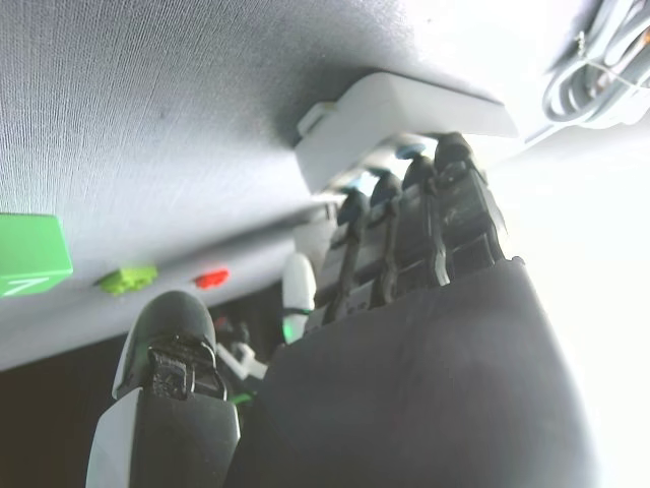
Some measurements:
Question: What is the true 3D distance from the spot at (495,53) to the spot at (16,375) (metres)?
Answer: 0.742

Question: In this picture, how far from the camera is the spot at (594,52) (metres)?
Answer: 0.184

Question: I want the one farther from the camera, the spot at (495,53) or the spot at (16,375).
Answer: spot at (16,375)

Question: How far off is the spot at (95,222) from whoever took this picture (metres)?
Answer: 0.186

